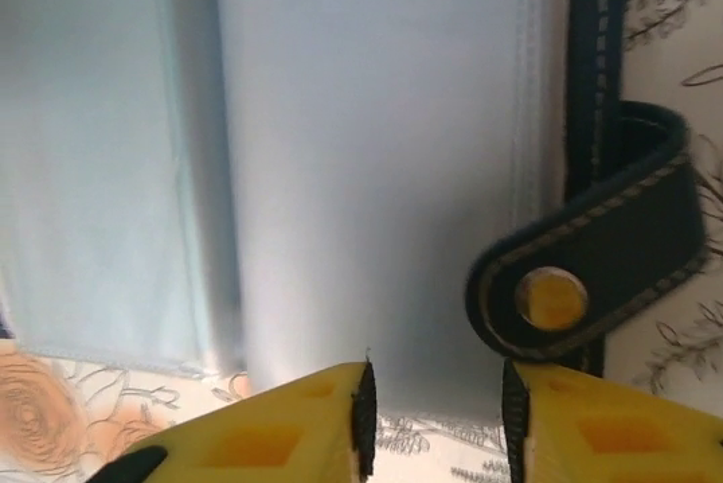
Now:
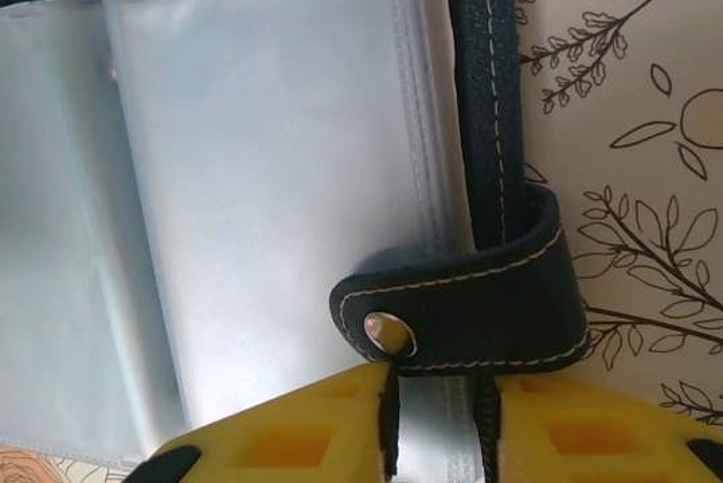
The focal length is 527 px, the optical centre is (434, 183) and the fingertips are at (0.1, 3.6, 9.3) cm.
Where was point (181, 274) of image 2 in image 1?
[256, 179]
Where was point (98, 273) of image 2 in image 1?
[180, 173]
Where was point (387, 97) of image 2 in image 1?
[499, 15]
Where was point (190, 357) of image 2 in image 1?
[254, 271]
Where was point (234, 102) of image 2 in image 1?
[341, 9]
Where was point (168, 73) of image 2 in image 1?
out of view
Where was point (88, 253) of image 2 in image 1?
[172, 152]
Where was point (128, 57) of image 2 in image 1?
out of view
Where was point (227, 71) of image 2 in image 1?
out of view
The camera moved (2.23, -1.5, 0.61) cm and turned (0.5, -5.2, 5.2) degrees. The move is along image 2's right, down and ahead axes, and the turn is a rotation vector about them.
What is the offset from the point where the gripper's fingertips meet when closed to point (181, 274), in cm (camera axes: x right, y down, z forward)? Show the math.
Match in image 1: (256, 179)
Lens distortion: small
Without the rotation = (256, 179) rotated by (-0.5, 5.2, -5.2) degrees = (308, 197)
Shift in x = 308 − 181 = 127 px
Pixels from centre = 308 − 434 = -126 px
Depth = (focal length × move right − pixels from centre × move ahead) ÷ shift = (527 × 2.23 − (-126) × 0.61) ÷ 127 = (1175.21 − (-76.86)) ÷ 127 = 1252.07 ÷ 127 = 9.9 cm
Right of the camera = (x − centre x) × depth ÷ focal length = (181 − 434) × 9.9 ÷ 527 = -4.8 cm
Down from the camera = (y − centre y) × depth ÷ focal length = (274 − 183) × 9.9 ÷ 527 = 1.7 cm
Offset = (right, down, depth) − fingertips = (-4.8, 1.7, 9.9) − (0.1, 3.6, 9.3) = (-4.9, -1.9, 0.6) cm
If I closed now, would that point be between the fingertips? maybe
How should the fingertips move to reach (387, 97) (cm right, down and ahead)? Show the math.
Match in image 1: (499, 15)
Lens distortion: small
Without the rotation = (499, 15) rotated by (-0.5, 5.2, -5.2) degrees = (532, 10)
Shift in x = 532 − 387 = 145 px
Pixels from centre = 532 − 434 = 98 px
Depth = (focal length × move right − pixels from centre × move ahead) ÷ shift = (527 × 2.23 − 98 × 0.61) ÷ 145 = (1175.21 − 59.78) ÷ 145 = 1115.43 ÷ 145 = 7.7 cm
Right of the camera = (x − centre x) × depth ÷ focal length = (387 − 434) × 7.7 ÷ 527 = -0.7 cm
Down from the camera = (y − centre y) × depth ÷ focal length = (97 − 183) × 7.7 ÷ 527 = -1.3 cm
Offset = (right, down, depth) − fingertips = (-0.7, -1.3, 7.7) − (0.1, 3.6, 9.3) = (-0.8, -4.9, -1.6) cm
If I closed now, would that point be between the fingertips? no
